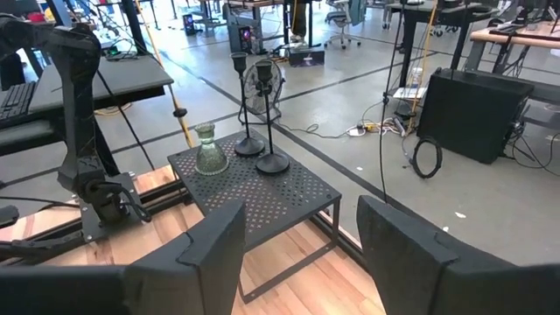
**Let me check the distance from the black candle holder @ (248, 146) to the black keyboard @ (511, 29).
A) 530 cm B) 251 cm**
B) 251 cm

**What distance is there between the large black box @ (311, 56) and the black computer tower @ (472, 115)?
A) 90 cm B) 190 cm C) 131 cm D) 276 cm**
D) 276 cm

